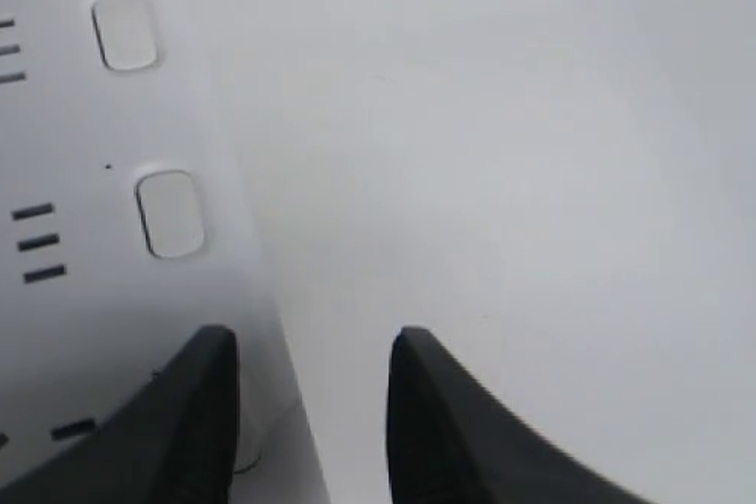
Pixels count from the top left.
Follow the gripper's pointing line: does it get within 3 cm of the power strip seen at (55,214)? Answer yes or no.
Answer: no
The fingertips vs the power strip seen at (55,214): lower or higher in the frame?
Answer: lower
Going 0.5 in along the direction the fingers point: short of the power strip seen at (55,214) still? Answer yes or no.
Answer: yes
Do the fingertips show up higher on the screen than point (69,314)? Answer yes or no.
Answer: no
